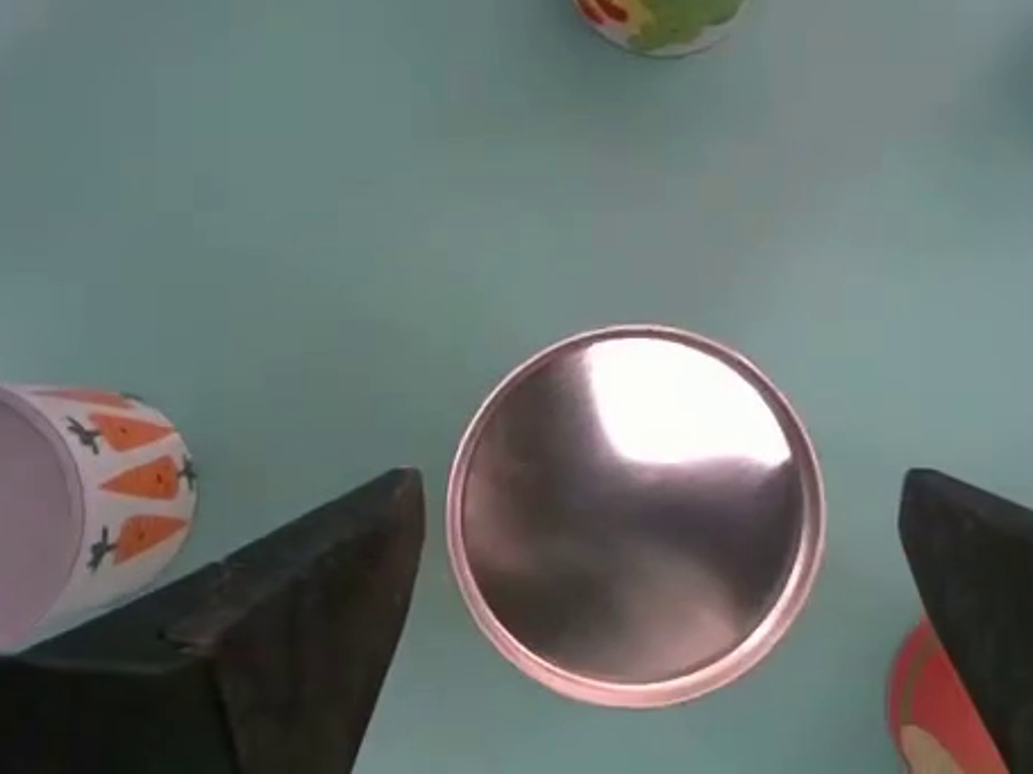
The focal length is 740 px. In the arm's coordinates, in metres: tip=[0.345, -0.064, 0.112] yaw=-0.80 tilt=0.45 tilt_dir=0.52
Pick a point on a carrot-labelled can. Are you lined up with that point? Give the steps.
Carrot-labelled can: pixel (23, 514)
Going straight down, the gripper lands at: (588, 467)
Gap right in the picture ~ -0.131 m
Gap up in the picture ~ -0.008 m
Picture right, in the arm's axes = (cos(yaw), sin(yaw)) = (cos(-0.80), sin(-0.80)) = (0.697, -0.717)
Picture up, in the arm's axes = (-sin(yaw), cos(yaw)) = (0.717, 0.697)
Move = gap right * picture right + gap up * picture up = -0.131 * (0.697, -0.717) + (-0.008) * (0.717, 0.697) = (-0.097, 0.088) m
Target = tip + move = (0.345, -0.064) + (-0.097, 0.088) = (0.248, 0.024) m
Length of the move = sqrt((-0.097)**2 + 0.088**2) = 0.131 m
Lined up (within 0.02 m)? 0.131 >= 0.02, so no
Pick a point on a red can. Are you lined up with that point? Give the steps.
Red can: pixel (934, 707)
Going straight down, the gripper lands at: (588, 467)
Gap right in the picture ~ 0.095 m
Gap up in the picture ~ -0.067 m
Picture right, in the arm's axes = (cos(yaw), sin(yaw)) = (cos(-0.80), sin(-0.80)) = (0.697, -0.717)
Picture up, in the arm's axes = (-sin(yaw), cos(yaw)) = (0.717, 0.697)
Move = gap right * picture right + gap up * picture up = 0.095 * (0.697, -0.717) + (-0.067) * (0.717, 0.697) = (0.018, -0.115) m
Target = tip + move = (0.345, -0.064) + (0.018, -0.115) = (0.363, -0.179) m
Length of the move = sqrt(0.018**2 + (-0.115)**2) = 0.116 m
Lined up (within 0.02 m)? 0.116 >= 0.02, so no
